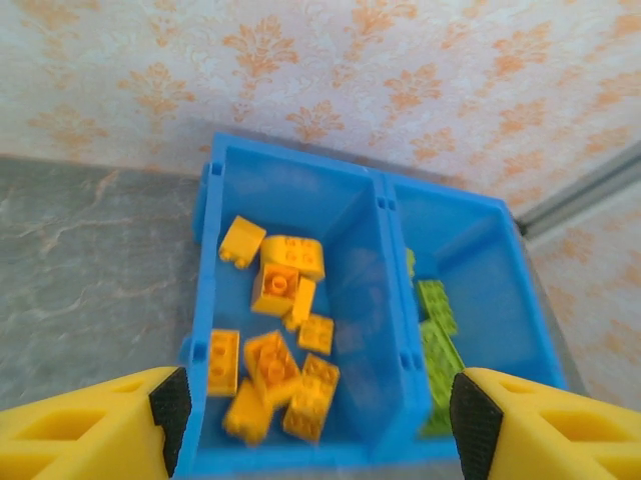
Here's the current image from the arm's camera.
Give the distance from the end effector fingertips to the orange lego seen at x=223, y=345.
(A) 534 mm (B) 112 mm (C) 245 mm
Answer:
C
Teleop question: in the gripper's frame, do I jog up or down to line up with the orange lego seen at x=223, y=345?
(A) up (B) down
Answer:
B
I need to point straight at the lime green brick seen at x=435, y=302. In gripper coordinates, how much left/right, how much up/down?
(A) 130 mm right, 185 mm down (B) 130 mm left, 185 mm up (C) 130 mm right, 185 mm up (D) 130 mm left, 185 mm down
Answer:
A
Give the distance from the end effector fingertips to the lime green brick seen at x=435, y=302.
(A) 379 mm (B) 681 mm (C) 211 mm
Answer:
A
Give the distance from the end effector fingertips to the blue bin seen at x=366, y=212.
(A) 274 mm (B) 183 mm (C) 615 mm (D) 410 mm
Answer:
A
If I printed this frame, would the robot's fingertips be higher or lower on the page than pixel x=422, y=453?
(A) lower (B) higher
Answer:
B
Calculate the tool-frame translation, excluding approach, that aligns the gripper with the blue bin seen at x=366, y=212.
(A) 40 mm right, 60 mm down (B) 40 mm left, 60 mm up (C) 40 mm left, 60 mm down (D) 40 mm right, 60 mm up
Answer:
A
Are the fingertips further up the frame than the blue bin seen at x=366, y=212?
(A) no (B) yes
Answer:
A
